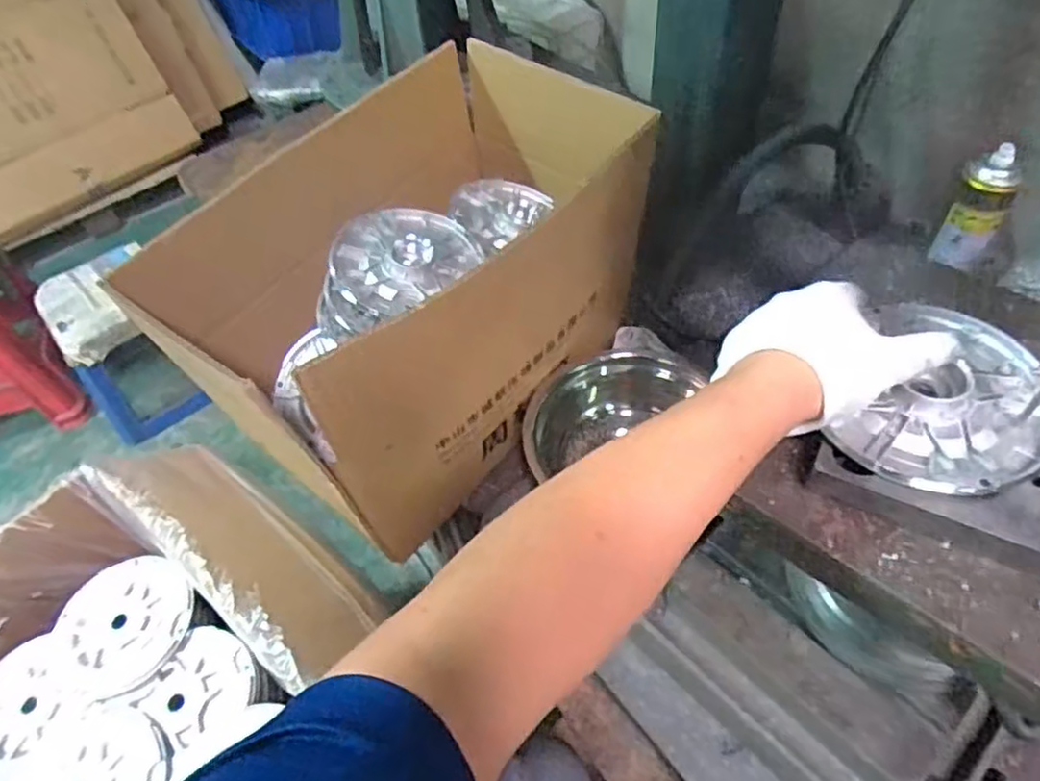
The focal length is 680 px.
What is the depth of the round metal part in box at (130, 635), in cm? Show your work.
Opposite edges: (182, 567), (69, 681)
Real size: about 16.1 cm
Size in pixels = sqrt((182 - 69)^2 + (681 - 567)^2) = 161 px
Depth = focal length * real size / size in pixels = 680 * 16.1 / 161 = 68.0 cm
